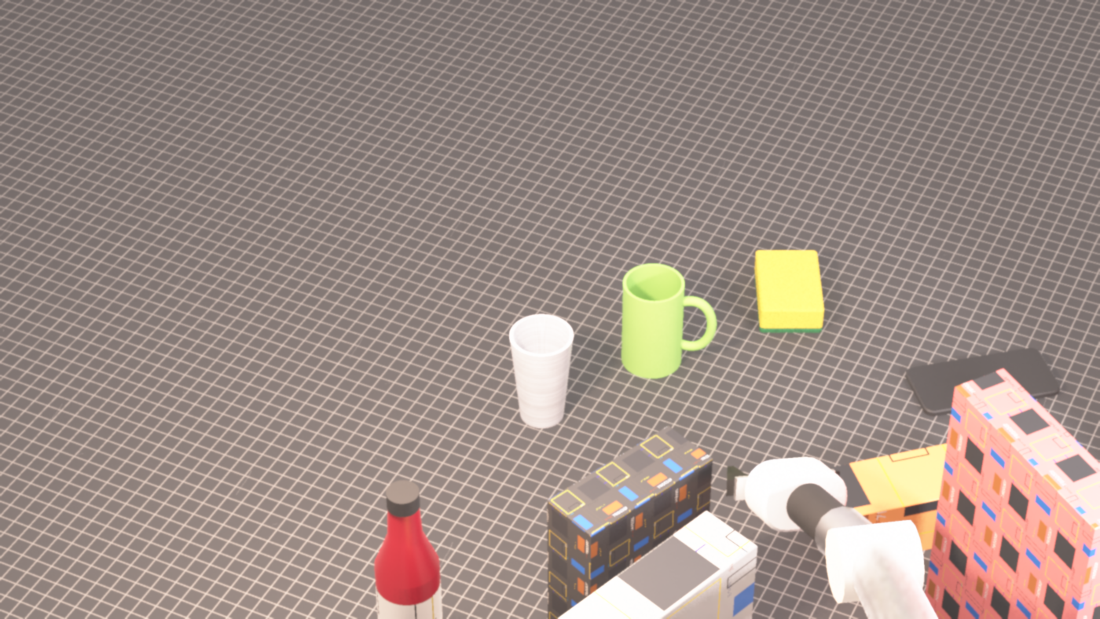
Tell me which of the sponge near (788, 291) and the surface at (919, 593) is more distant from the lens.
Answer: The sponge near (788, 291)
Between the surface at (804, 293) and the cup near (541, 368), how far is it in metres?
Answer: Around 0.35 meters
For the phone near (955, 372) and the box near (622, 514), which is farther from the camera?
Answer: The phone
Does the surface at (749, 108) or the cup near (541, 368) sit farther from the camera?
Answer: The surface at (749, 108)
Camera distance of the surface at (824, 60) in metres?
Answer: Around 3.02 meters
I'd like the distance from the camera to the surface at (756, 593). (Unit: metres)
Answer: Around 2.32 meters
